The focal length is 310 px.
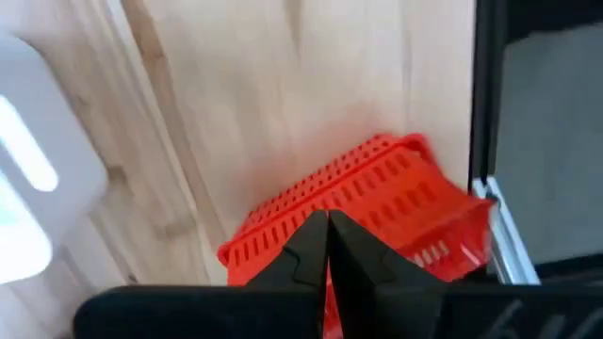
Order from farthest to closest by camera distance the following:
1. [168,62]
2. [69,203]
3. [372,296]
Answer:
1. [168,62]
2. [69,203]
3. [372,296]

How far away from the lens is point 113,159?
0.790 feet

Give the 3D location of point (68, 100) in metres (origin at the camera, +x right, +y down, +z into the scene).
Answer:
(-0.173, -0.053, 0.221)

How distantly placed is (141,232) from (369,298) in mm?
256

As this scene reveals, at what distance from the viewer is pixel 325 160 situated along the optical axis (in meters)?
0.26

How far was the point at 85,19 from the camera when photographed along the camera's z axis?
202 millimetres

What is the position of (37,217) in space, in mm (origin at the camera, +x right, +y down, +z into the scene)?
(-146, 25, 165)

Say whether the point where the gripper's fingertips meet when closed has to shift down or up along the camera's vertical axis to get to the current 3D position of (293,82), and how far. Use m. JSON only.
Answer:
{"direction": "up", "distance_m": 0.087}

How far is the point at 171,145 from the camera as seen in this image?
0.798 feet

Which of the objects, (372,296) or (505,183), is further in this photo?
(505,183)

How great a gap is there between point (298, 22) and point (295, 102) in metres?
0.06

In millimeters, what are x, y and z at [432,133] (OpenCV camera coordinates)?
(109, -33, 257)

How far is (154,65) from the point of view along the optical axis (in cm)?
21.7

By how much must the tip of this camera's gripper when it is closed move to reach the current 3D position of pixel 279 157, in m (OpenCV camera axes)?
(-0.030, -0.031, 0.145)

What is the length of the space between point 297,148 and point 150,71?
0.12m

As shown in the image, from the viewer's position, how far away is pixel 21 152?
0.17 metres

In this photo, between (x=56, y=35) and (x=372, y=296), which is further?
(x=56, y=35)

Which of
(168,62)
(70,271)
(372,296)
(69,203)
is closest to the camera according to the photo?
(372,296)

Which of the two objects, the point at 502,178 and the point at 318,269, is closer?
the point at 318,269

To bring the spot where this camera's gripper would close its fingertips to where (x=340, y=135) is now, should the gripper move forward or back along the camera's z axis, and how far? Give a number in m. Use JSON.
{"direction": "forward", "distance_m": 0.141}

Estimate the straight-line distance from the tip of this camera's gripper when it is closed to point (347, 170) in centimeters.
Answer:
11.1

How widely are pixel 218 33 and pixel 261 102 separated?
0.183 ft

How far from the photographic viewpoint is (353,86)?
0.770ft

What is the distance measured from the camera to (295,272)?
0.06 m

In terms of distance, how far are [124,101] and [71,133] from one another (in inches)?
1.64

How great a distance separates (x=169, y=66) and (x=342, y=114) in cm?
13.4

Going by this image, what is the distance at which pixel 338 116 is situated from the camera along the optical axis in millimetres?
244
